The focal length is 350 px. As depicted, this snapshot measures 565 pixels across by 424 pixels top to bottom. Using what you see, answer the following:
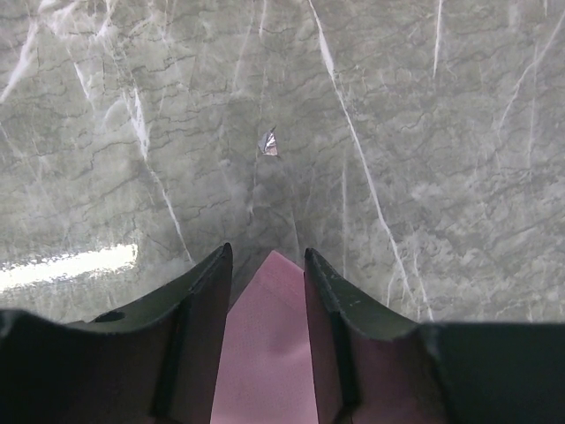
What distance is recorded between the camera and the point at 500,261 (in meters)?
0.202

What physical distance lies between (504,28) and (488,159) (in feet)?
0.275

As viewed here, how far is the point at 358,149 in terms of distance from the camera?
0.181 meters

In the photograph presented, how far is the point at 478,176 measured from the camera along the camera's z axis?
20.0 cm

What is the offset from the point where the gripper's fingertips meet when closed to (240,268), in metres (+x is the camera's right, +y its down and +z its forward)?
(-0.013, 0.007, 0.012)

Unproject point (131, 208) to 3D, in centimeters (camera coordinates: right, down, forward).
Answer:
(-6.5, -0.2, 15.0)

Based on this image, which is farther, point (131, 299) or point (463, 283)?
point (463, 283)

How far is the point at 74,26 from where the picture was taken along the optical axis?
148 mm

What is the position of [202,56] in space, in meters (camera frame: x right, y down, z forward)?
(-0.037, -0.074, 0.162)

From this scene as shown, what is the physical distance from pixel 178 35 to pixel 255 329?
0.463ft

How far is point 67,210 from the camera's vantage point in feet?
0.472

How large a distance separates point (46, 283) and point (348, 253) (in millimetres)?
136

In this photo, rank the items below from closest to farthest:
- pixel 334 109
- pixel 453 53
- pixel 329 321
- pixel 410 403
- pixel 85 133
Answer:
pixel 410 403, pixel 329 321, pixel 85 133, pixel 334 109, pixel 453 53

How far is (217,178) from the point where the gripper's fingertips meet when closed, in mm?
43

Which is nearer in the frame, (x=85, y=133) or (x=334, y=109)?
(x=85, y=133)

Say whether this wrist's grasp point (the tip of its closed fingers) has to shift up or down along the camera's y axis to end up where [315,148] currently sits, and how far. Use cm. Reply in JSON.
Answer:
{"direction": "up", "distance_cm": 5.1}

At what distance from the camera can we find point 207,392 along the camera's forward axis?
0.344ft

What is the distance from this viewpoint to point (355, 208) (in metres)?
0.179

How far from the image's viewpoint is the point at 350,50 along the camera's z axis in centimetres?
18.2

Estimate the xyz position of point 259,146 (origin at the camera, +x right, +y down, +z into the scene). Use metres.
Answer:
(-0.010, -0.032, 0.165)

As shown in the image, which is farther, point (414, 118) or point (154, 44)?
point (414, 118)

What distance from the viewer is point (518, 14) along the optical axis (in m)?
0.214

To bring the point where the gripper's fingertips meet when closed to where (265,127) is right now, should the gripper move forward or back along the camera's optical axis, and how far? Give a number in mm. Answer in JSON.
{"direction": "forward", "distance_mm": 19}

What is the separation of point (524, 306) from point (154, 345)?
22.4 cm

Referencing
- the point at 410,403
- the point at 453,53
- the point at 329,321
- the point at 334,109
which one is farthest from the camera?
the point at 453,53

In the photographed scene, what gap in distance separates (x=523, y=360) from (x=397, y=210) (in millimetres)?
160

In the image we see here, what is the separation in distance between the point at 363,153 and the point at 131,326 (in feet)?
0.481
